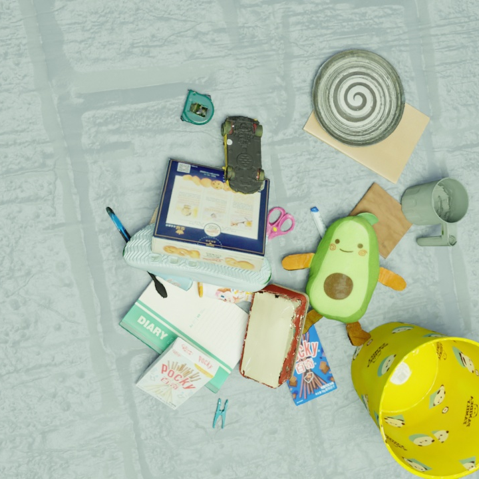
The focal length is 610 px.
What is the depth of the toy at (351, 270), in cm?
110.0
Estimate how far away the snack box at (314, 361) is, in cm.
114.1
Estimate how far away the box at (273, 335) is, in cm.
106.5
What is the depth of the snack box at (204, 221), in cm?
102.8
